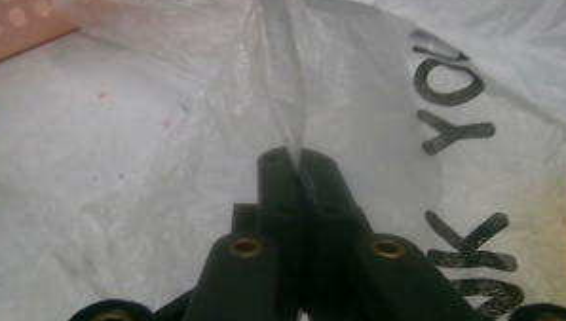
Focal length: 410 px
The spot at (530, 23) is at a depth of 25 cm.
The camera depth at the plastic bag located at (285, 76) is 16 cm.
With the spot at (160, 301) set to zero depth, the spot at (563, 88) sits at 8 cm.
Weighing the spot at (215, 59) against the spot at (61, 183) for camera distance, the nearer is the spot at (61, 183).
